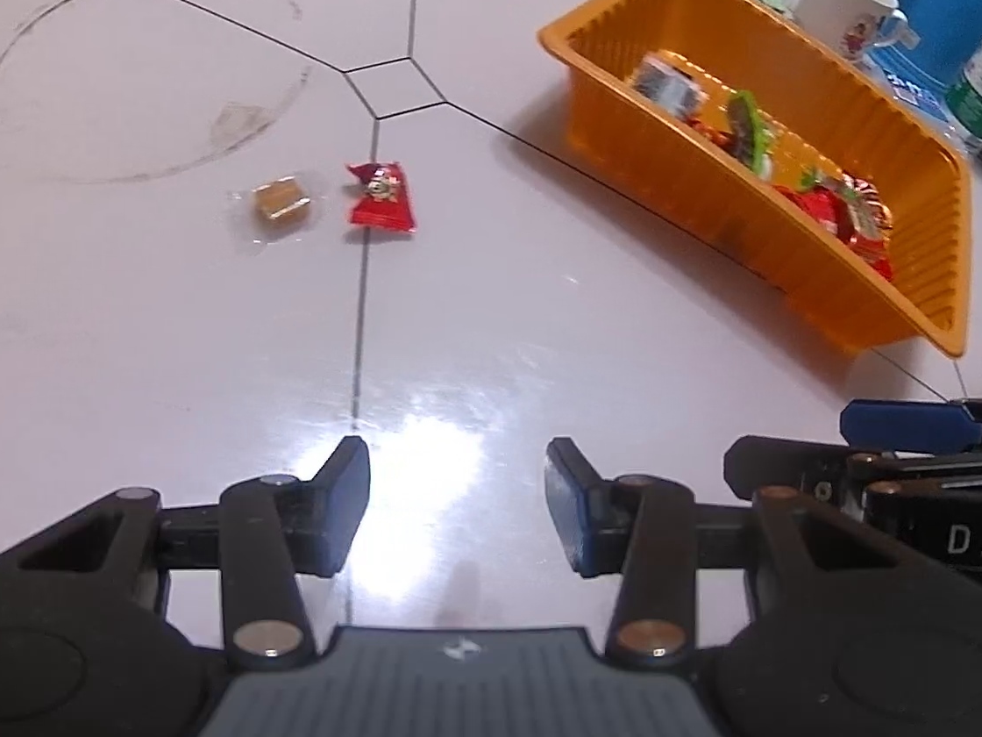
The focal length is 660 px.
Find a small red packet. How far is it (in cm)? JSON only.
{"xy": [383, 205], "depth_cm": 29.8}
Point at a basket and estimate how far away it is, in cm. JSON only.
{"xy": [831, 118], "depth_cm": 40.9}
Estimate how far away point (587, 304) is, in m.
0.310
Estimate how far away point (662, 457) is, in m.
0.272
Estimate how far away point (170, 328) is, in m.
0.259
